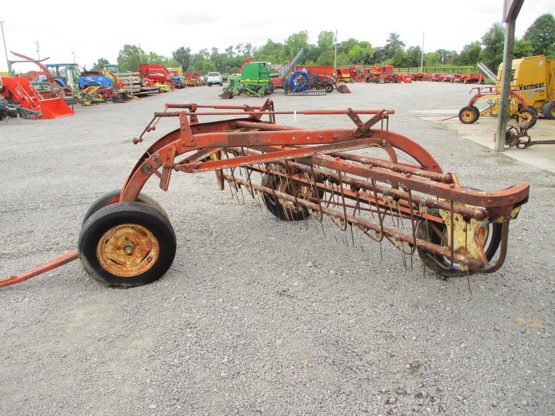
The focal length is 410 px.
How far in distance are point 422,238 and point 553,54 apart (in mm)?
45133

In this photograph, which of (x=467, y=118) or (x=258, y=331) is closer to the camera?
(x=258, y=331)

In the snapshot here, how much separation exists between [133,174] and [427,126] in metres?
10.4

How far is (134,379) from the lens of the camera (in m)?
2.33

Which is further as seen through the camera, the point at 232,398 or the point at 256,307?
the point at 256,307

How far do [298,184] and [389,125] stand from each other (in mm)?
8208

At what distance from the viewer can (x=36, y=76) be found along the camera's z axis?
69.4ft

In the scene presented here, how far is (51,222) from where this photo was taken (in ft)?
15.6

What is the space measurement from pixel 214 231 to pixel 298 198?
1.09m

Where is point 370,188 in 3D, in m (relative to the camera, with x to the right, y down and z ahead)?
(0.69, -0.14, 3.00)

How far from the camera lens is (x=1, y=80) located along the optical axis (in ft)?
49.9

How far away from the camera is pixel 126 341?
8.75 feet

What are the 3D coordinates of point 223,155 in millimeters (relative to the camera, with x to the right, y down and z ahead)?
(-831, -815, 6297)

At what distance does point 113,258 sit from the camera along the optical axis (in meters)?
3.19

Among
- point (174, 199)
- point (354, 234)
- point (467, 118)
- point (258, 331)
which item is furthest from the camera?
point (467, 118)

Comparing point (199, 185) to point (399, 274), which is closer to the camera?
point (399, 274)

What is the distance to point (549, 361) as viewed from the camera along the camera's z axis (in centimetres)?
238

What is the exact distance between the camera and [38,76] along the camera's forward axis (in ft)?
69.4

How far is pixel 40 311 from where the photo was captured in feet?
9.91

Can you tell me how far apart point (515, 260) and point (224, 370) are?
2723 mm

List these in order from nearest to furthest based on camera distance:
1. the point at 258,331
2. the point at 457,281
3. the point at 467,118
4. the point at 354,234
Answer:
the point at 258,331
the point at 457,281
the point at 354,234
the point at 467,118

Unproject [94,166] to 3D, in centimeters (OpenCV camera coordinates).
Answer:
(-336, -77, 747)

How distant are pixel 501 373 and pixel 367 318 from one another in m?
0.85
